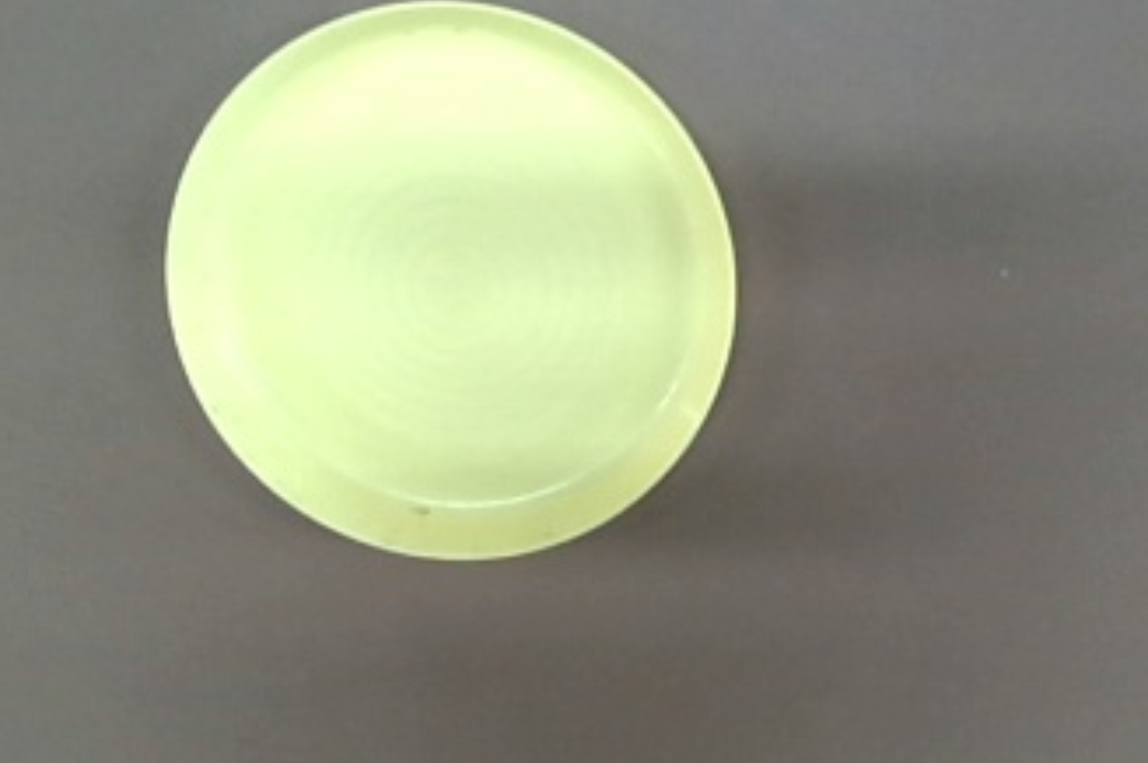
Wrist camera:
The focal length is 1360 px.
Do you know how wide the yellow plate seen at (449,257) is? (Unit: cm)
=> 18.4 cm
